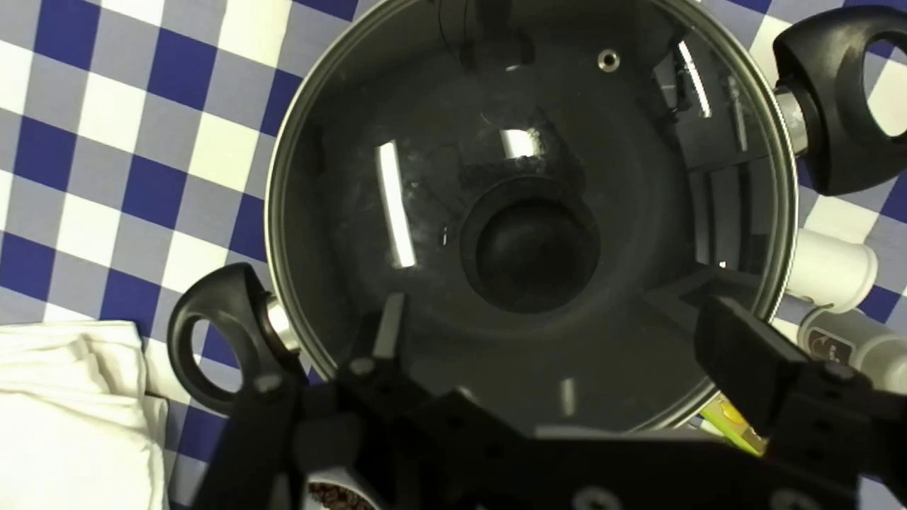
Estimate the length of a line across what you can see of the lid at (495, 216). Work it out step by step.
Real span ≈ 24.3 cm
Edge pixels: (269, 216), (794, 216)
Span in pixels = 794 - 269 = 525 px
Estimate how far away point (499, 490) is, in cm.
7.7
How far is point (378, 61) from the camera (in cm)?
25.4
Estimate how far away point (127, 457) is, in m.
0.367
